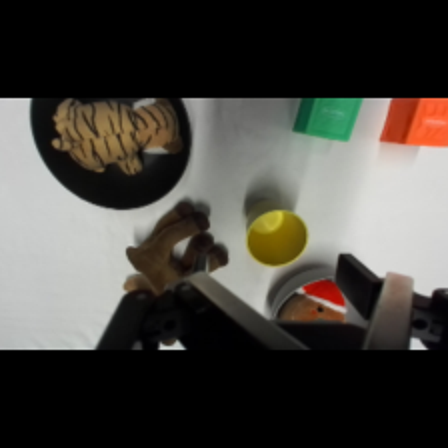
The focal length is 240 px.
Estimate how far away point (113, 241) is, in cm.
38.7
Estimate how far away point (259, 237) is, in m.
0.376
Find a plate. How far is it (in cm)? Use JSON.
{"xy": [285, 291], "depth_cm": 40.6}
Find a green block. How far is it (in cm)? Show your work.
Pixel: (327, 117)
Edges: (301, 109), (355, 121)
Size in the image = √((355 − 301)² + (121 − 109)²) = 55 px
True size ≈ 6.6 cm
Depth = focal length × true size / size in the image = 240 × 6.6 / 55 = 28.8 cm
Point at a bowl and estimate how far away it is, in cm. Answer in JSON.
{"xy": [119, 193], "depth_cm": 32.5}
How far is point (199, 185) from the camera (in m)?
0.360
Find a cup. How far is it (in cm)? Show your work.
Pixel: (277, 237)
Edges: (258, 261), (289, 210)
Size in the image = √((289 − 258)² + (261 − 210)²) = 60 px
True size ≈ 8.6 cm
Depth = focal length × true size / size in the image = 240 × 8.6 / 60 = 34.4 cm
